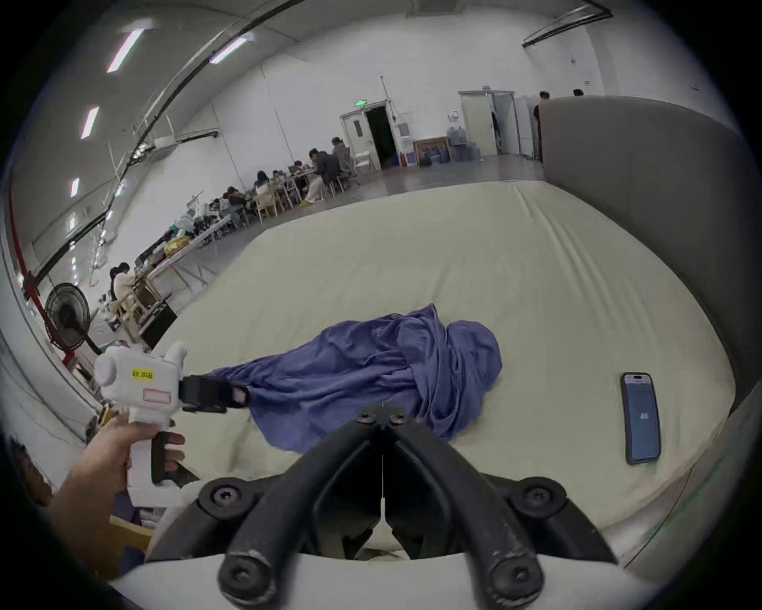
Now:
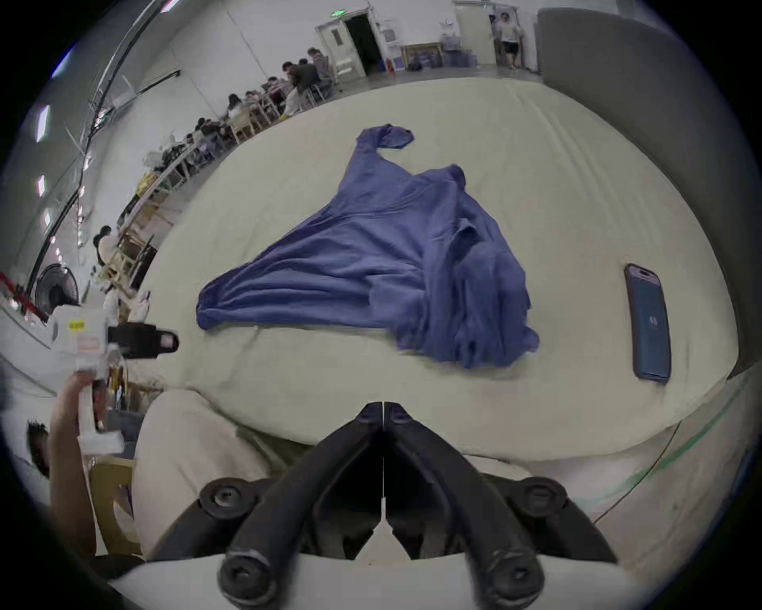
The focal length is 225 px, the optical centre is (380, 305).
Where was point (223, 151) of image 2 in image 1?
[245, 225]
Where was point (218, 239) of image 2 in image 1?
[249, 335]
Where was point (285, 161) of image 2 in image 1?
[316, 268]
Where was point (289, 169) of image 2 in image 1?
[322, 279]
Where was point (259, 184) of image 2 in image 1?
[291, 287]
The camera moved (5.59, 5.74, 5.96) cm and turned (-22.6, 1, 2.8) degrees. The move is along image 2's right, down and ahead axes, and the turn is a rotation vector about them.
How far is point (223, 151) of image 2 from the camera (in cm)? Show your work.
Same point in image 1: (245, 225)
Lens distortion: too large to triangulate
Depth ≈ 408.4 cm
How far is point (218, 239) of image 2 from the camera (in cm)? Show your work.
Same point in image 1: (249, 335)
Lens distortion: too large to triangulate
Depth ≈ 47.2 cm
